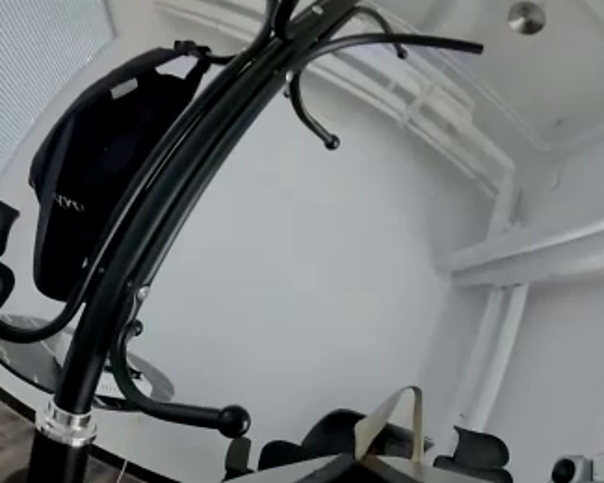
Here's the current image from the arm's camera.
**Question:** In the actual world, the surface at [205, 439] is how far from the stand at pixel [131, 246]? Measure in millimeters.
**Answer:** 1585 millimeters

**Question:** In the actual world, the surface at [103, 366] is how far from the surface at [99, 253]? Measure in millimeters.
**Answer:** 87 millimeters

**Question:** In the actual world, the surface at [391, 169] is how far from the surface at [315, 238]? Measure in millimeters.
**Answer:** 785 millimeters

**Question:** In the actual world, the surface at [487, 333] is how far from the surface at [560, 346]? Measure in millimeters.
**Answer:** 444 millimeters

